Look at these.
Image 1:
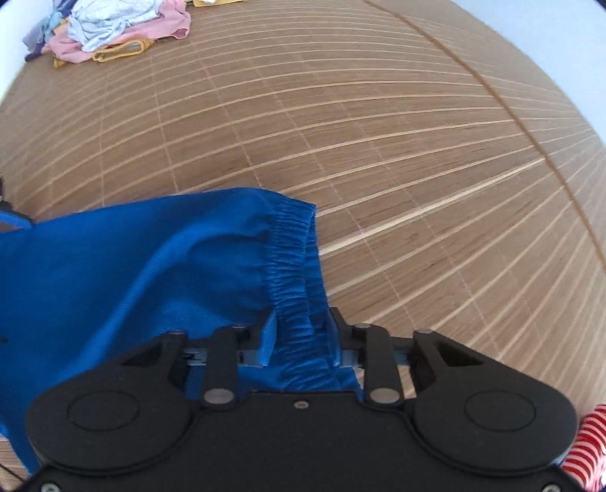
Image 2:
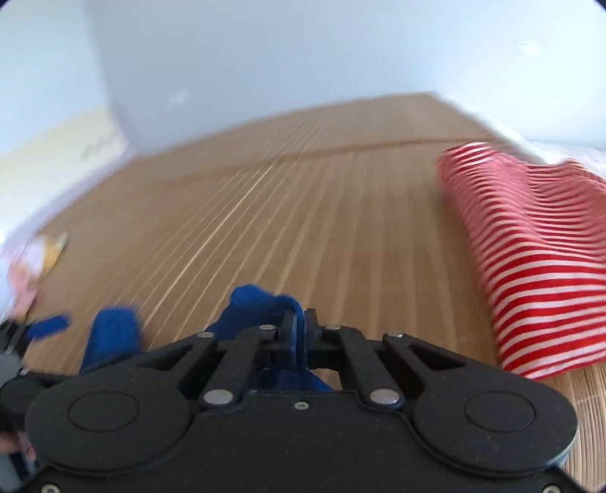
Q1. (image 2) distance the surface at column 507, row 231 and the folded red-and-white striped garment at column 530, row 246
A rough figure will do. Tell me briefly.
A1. Around 23 mm, point to point.

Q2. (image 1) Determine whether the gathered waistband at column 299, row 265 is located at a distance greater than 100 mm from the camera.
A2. yes

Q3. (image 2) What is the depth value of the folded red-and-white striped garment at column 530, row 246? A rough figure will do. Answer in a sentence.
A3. The depth is 140 mm.

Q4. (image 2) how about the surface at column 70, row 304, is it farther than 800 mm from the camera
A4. no

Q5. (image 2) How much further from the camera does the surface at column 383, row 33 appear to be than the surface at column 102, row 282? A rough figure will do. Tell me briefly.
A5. By about 669 mm.

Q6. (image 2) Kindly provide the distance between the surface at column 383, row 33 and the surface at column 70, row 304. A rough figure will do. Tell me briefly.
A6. About 1542 mm.

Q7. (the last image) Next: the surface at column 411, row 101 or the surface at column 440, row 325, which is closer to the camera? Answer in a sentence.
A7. The surface at column 440, row 325 is closer.

